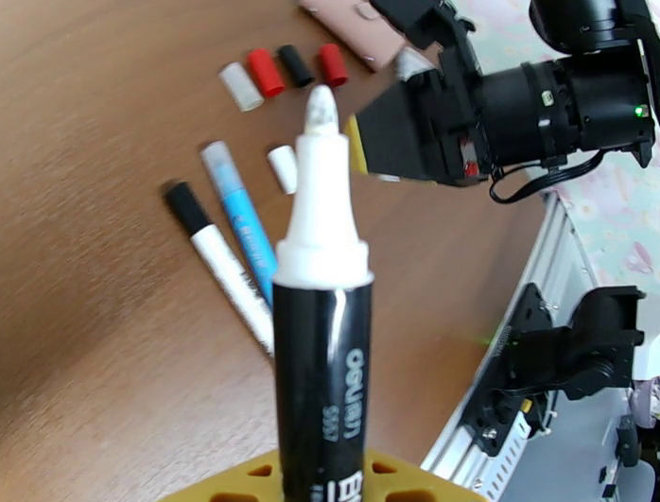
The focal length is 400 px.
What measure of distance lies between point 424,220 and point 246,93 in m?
0.183

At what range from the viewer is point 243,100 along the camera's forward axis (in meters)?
0.265

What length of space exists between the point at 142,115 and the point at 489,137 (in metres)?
0.211

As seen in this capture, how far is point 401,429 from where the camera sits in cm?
27.4

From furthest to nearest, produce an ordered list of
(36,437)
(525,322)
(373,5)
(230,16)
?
(525,322) → (230,16) → (373,5) → (36,437)

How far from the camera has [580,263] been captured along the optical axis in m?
0.527

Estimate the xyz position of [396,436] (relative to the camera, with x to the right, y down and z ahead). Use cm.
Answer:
(5.0, 13.7, 27.0)

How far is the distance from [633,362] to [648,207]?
35.5cm

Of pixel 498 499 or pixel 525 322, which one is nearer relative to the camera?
pixel 498 499

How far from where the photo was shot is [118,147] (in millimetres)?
215

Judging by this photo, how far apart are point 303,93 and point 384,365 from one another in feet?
0.722

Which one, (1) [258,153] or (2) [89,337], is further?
(1) [258,153]

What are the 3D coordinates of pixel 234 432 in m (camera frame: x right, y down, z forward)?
(-0.056, 0.106, 0.211)

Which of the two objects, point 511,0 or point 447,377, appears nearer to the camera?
point 447,377

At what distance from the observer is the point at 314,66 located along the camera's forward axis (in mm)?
321

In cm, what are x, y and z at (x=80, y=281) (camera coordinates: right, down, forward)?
(-13.6, 1.6, 18.6)

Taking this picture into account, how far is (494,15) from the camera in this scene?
0.451 m

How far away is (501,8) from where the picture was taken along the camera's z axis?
0.437 m

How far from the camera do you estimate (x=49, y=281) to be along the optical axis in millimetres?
175

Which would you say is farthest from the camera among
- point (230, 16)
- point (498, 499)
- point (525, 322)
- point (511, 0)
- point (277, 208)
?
point (511, 0)

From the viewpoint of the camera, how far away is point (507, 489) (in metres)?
0.323

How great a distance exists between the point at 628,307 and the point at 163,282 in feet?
1.169

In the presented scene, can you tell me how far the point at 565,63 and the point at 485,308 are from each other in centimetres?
25.1
